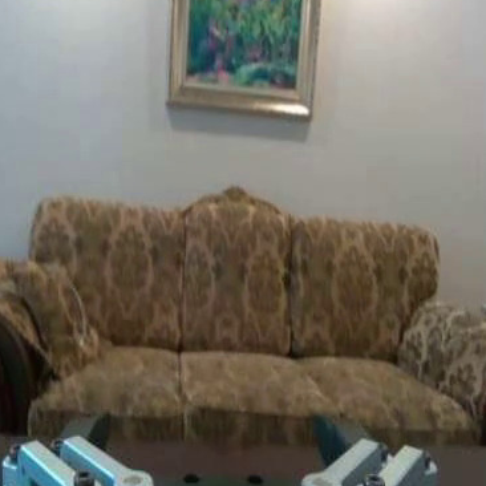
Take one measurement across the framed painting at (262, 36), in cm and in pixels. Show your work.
True size ≈ 76.8 cm
Opposite edges: (170, 31), (316, 39)
Size in the image = √((316 − 170)² + (39 − 31)²) = 146 px
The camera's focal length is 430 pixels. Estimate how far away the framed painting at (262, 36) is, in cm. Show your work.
Distance from the camera = focal length × true size / size in the image = 430 × 76.8 / 146 = 226.2 cm
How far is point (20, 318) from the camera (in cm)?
153.9
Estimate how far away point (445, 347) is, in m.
1.800
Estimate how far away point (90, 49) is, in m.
2.247
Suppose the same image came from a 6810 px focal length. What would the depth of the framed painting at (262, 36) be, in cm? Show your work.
Distance from the camera = focal length × true size / size in the image = 6810 × 76.8 / 146 = 3582.2 cm
